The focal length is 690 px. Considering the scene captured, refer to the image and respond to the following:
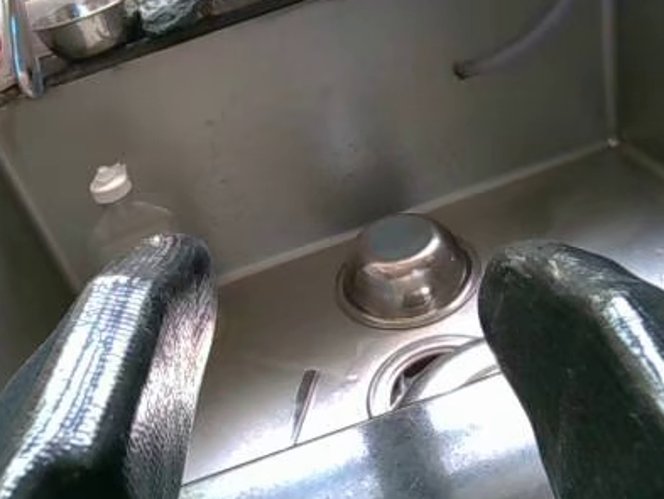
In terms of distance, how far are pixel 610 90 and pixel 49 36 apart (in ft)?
1.587

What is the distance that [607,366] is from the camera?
70mm

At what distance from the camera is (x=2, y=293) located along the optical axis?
17.87 inches

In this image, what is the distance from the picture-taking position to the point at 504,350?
0.326ft

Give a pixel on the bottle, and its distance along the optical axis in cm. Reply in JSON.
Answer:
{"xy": [125, 212], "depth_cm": 49.6}

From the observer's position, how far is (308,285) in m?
0.602

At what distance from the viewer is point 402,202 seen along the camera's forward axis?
0.635 m

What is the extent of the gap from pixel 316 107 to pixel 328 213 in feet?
0.340

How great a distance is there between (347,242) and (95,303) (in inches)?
22.00

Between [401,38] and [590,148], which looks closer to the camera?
[401,38]

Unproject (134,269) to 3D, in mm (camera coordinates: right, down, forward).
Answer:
(-24, 2, 80)

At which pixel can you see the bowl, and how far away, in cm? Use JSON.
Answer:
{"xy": [404, 268], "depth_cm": 53.8}

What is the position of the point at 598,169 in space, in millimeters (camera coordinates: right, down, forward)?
(244, -73, 623)

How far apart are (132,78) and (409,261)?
0.857 ft

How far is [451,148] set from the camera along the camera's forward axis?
2.027 ft

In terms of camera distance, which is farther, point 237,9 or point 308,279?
point 308,279

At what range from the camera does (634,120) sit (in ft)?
1.989

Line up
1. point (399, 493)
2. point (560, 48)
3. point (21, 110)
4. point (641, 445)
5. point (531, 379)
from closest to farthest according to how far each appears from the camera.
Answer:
point (641, 445) < point (531, 379) < point (399, 493) < point (21, 110) < point (560, 48)

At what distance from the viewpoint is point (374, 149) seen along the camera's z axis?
1.974 ft
